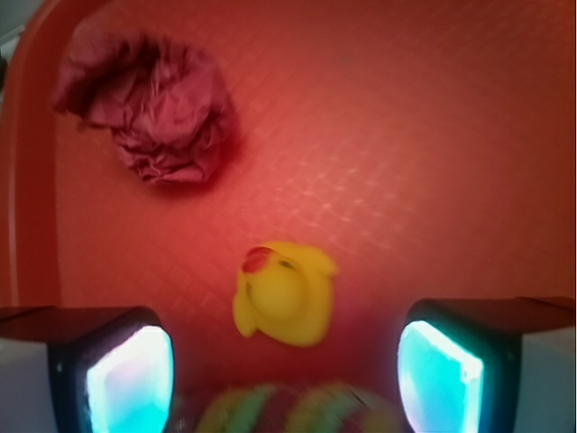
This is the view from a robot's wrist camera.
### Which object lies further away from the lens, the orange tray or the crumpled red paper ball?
the orange tray

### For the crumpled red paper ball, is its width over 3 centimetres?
yes

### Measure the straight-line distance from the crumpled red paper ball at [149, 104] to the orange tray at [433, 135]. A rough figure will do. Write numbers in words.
ten centimetres

